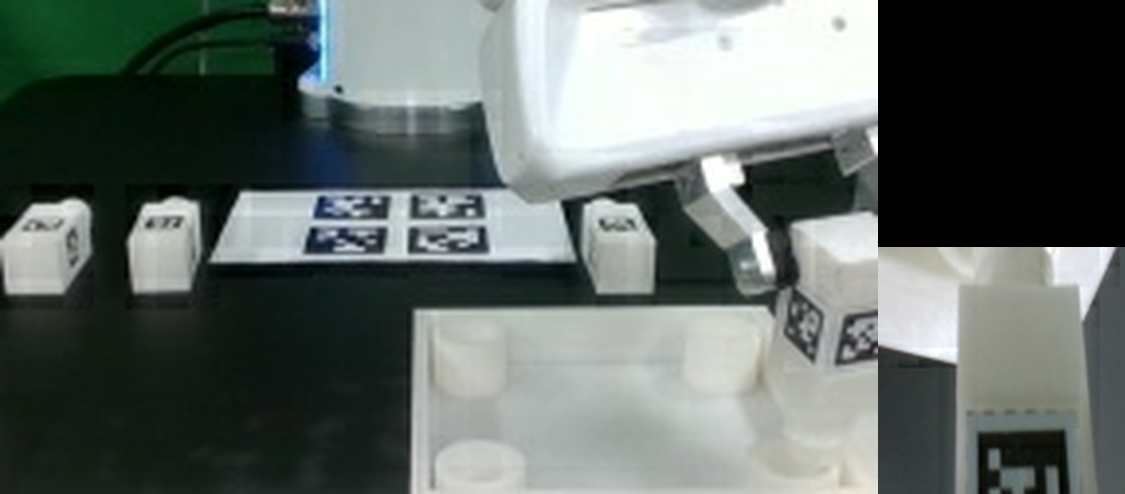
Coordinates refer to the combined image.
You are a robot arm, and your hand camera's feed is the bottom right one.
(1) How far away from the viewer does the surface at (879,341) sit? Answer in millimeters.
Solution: 151 mm
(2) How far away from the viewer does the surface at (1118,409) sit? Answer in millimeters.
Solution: 239 mm
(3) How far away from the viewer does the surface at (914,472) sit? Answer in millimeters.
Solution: 257 mm
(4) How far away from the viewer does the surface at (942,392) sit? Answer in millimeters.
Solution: 218 mm
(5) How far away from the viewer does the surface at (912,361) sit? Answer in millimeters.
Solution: 204 mm
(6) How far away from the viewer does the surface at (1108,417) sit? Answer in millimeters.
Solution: 242 mm
